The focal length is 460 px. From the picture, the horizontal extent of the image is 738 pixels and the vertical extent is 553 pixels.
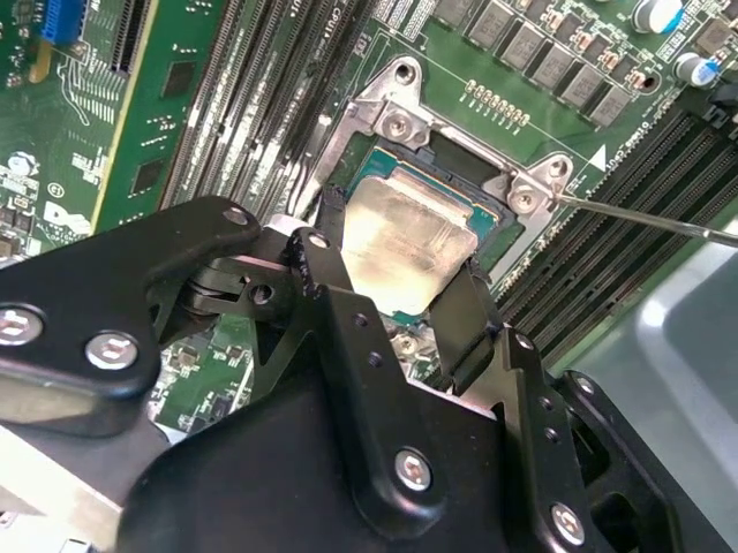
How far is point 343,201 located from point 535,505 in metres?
0.10

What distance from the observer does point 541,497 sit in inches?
2.72

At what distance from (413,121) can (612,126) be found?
0.196 ft

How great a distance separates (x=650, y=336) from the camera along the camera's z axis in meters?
0.16

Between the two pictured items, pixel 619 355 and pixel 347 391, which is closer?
pixel 347 391

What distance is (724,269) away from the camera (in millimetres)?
152

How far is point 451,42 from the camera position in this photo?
0.405 feet

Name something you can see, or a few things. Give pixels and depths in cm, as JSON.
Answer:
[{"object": "cpu", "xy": [406, 230], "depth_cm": 14.1}, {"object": "locking lever", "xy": [646, 218], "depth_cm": 11.1}]

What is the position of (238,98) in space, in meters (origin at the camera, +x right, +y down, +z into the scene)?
(-0.037, -0.051, 0.131)

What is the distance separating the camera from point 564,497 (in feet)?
0.23

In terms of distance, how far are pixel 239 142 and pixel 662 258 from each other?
14.7cm

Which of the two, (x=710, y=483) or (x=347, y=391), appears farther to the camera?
(x=710, y=483)

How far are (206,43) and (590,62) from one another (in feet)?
0.34

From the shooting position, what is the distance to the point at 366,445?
0.205 ft

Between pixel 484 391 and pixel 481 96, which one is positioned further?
pixel 481 96

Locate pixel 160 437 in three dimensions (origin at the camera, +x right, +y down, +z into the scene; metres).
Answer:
(-0.029, 0.023, 0.063)

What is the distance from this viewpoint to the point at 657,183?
140 mm

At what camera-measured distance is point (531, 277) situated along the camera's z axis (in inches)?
6.41
